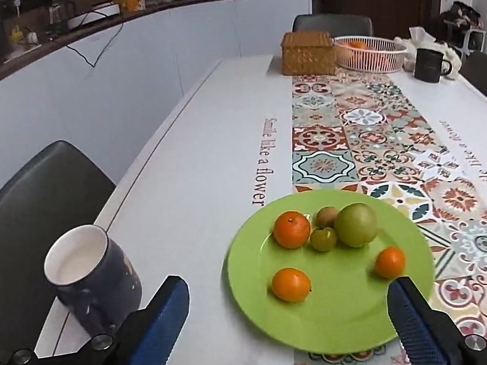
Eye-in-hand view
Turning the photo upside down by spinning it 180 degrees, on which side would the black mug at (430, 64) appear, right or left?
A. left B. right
A.
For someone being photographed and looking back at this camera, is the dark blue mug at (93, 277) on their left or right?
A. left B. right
B.
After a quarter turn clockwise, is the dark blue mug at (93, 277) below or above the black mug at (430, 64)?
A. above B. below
A.
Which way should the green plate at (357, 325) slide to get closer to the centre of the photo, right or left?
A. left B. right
A.
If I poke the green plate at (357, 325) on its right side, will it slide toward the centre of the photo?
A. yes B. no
A.
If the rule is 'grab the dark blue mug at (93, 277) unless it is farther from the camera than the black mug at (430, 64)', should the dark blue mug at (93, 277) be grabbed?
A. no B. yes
B.
